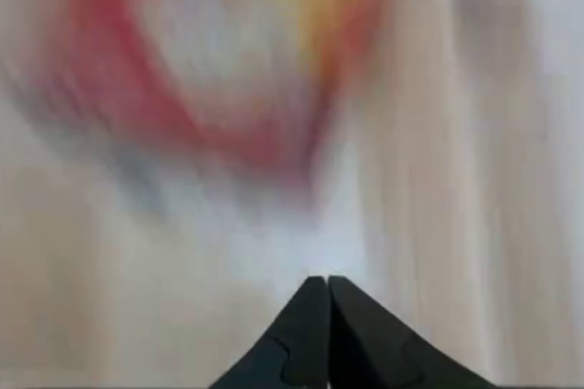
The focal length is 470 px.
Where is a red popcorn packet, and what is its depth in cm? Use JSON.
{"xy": [194, 53], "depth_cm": 15.7}
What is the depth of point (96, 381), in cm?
13.7
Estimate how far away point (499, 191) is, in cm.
16.3
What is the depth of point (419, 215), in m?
0.16
